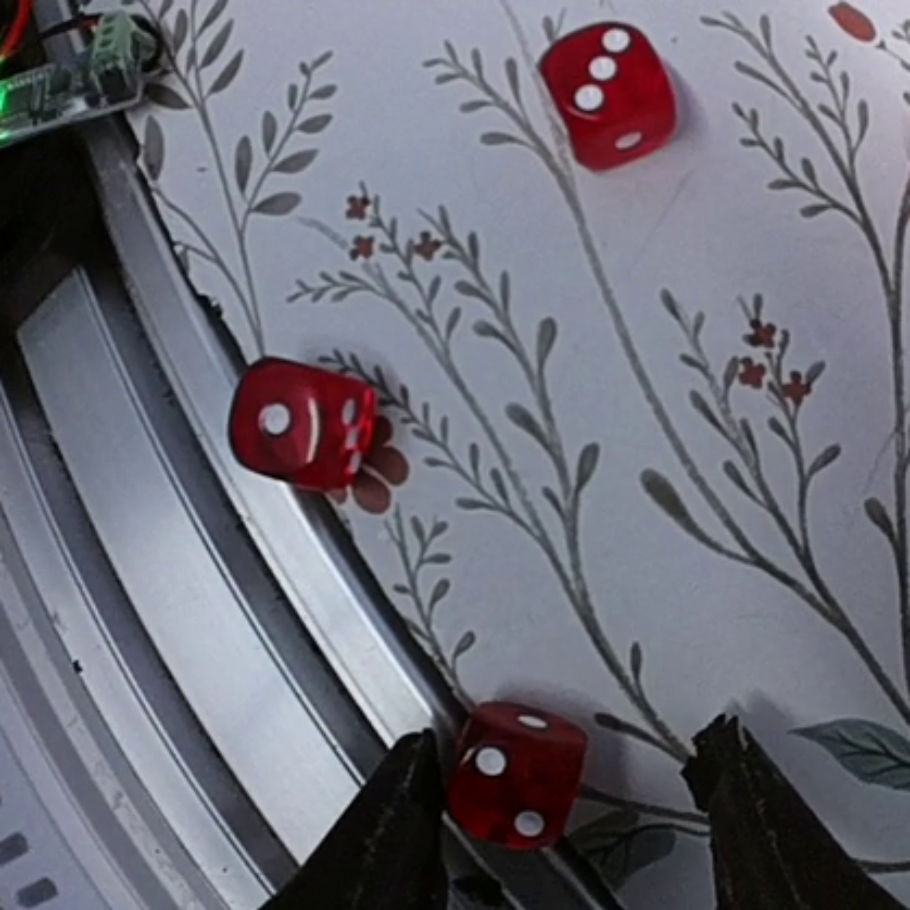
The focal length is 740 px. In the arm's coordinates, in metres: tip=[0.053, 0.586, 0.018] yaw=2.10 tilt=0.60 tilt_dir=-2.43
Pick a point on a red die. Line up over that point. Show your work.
Red die: at (511, 791)
Where the gripper would land: (571, 763)
Gap right in the picture ≈ -0.005 m
Gap up in the picture ≈ 0.001 m
Picture right, in the arm's axes = (cos(yaw), sin(yaw)) = (cos(2.10), sin(2.10)) = (-0.505, 0.863)
Picture up, in the arm's axes = (-sin(yaw), cos(yaw)) = (-0.863, -0.505)
Move = gap right × picture right + gap up × picture up = -0.005 × (-0.505, 0.863) + 0.001 × (-0.863, -0.505) = (0.002, -0.005) m
Goal = tip + move = (0.053, 0.586) + (0.002, -0.005) = (0.055, 0.581) m
Length of the move = √(0.002² + (-0.005)²) = 0.005 m
Lined up already (within 0.02 m)? 0.005 < 0.02, so yes
